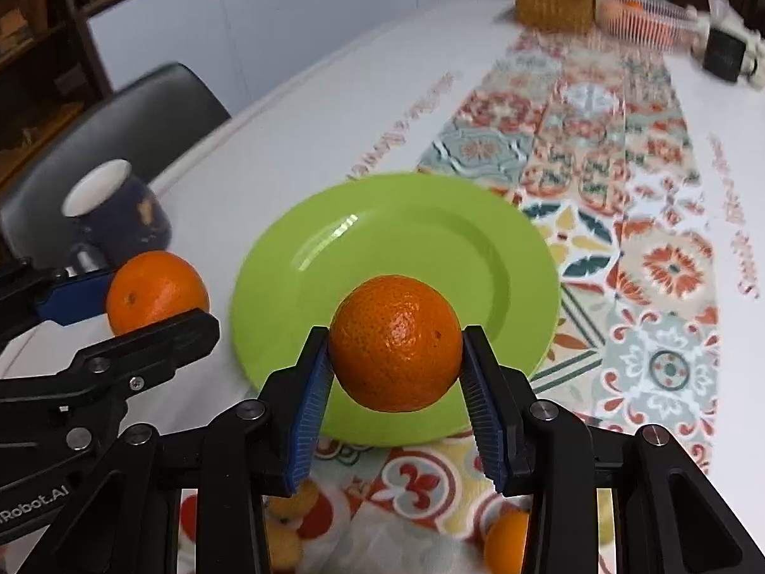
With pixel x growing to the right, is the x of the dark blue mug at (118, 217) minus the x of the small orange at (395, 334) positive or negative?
negative
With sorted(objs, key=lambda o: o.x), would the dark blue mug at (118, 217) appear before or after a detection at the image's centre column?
before
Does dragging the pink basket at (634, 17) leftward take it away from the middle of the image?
no
